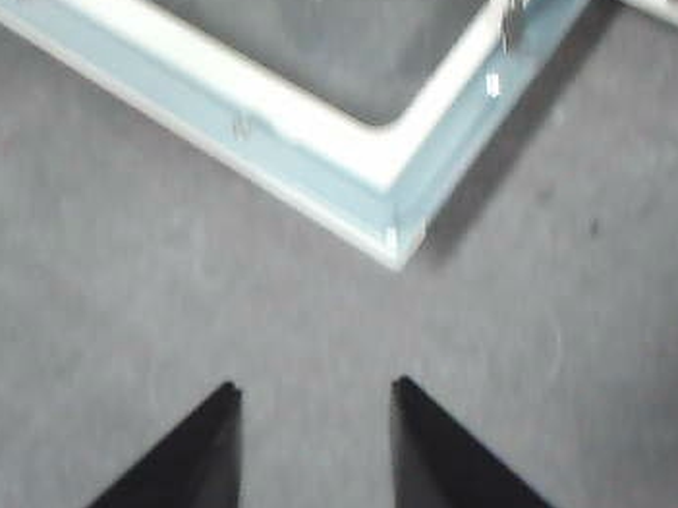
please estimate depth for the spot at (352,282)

approximately 36.7 centimetres

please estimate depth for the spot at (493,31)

approximately 35.8 centimetres

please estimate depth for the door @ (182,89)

approximately 35.4 centimetres

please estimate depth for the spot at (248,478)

approximately 34.4 centimetres

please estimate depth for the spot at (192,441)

approximately 10.3 centimetres

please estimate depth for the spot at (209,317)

approximately 36.5 centimetres

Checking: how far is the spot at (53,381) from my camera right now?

approximately 36.1 centimetres

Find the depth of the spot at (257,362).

approximately 35.8 centimetres

